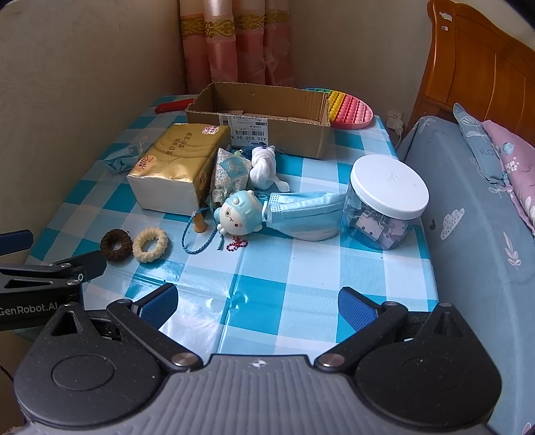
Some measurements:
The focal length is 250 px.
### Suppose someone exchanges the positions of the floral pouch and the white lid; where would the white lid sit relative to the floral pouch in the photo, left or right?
left

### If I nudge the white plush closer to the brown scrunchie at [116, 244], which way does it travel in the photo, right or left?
left

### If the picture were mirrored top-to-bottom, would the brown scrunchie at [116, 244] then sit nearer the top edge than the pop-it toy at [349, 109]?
yes

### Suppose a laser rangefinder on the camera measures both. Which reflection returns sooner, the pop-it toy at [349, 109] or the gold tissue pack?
the gold tissue pack

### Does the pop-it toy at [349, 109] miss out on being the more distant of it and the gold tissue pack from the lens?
no

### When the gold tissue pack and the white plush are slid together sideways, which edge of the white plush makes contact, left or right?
left

